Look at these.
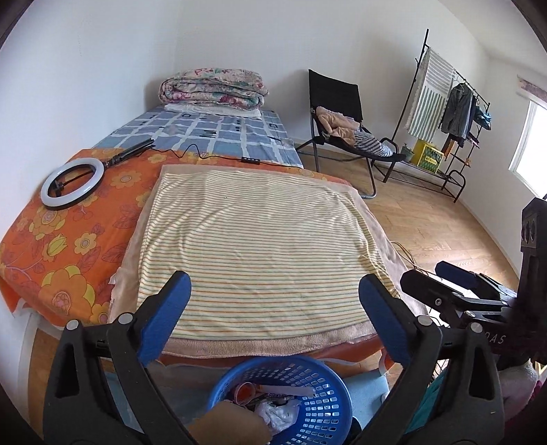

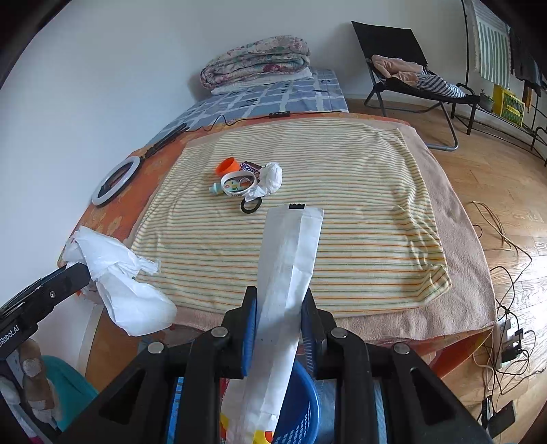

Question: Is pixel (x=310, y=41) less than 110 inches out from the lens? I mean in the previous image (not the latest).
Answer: Yes

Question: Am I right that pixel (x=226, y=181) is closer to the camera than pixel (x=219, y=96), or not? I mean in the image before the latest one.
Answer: Yes

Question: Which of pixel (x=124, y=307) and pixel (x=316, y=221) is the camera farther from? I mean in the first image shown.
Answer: Pixel (x=316, y=221)

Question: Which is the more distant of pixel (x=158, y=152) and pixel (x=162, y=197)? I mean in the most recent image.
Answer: Pixel (x=158, y=152)

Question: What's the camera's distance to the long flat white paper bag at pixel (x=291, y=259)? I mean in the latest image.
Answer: 4.3 inches

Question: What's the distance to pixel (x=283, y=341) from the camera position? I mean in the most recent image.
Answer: 4.0 inches

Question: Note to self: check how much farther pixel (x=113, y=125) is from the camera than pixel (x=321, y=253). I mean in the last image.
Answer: 15.3 inches

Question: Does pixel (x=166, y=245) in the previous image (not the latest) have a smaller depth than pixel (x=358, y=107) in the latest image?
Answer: Yes

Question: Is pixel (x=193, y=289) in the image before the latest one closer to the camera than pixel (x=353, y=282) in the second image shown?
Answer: No

